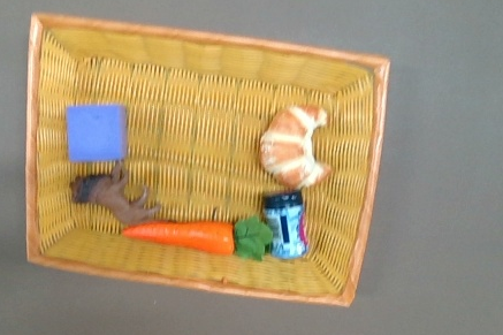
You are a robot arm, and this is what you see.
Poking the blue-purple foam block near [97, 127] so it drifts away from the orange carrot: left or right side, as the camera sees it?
right

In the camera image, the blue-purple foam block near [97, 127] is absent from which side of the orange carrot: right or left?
right

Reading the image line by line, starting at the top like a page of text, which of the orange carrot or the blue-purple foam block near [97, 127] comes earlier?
the blue-purple foam block

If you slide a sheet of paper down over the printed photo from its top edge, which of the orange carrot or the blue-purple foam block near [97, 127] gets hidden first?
the blue-purple foam block

